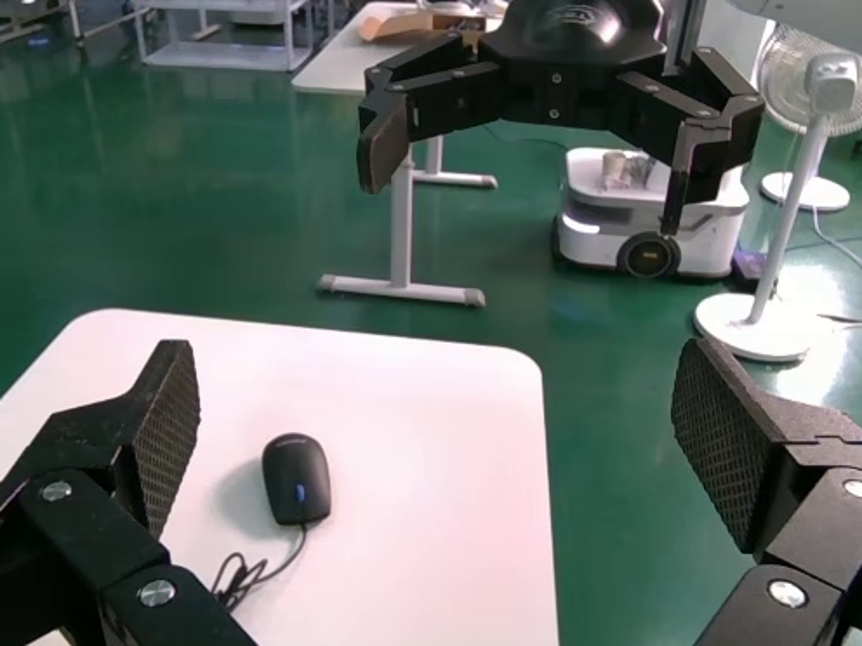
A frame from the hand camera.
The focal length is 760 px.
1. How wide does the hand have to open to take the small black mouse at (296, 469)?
Just about 5.3 centimetres.
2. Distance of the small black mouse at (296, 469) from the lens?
It's 62.5 centimetres away.
